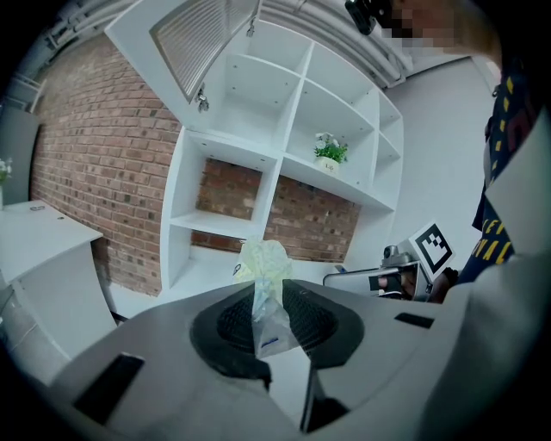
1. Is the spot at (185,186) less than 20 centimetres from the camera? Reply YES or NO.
NO
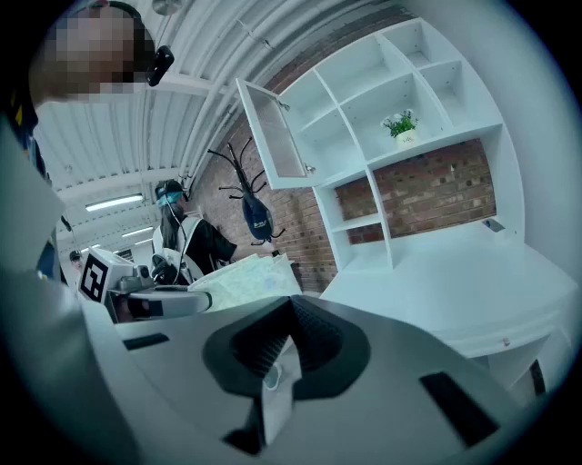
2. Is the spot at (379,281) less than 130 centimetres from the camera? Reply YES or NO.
YES
